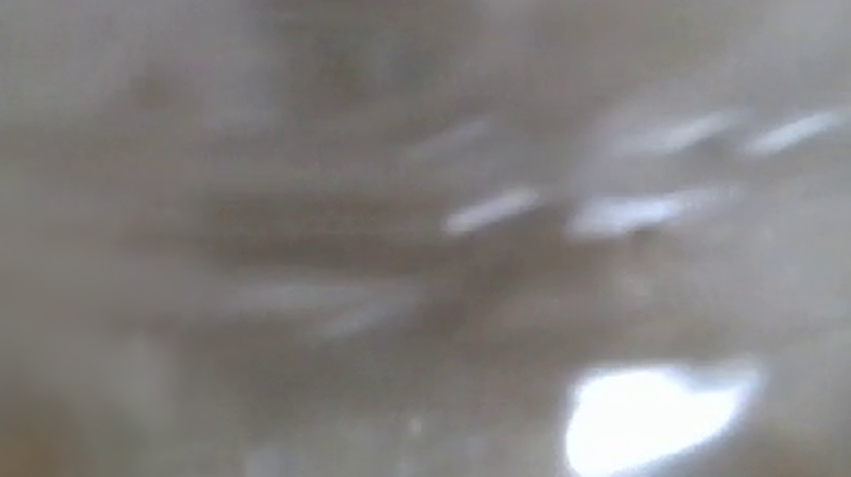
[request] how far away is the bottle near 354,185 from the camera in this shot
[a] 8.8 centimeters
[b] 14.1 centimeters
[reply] a
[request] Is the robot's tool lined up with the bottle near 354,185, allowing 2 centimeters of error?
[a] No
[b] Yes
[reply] a
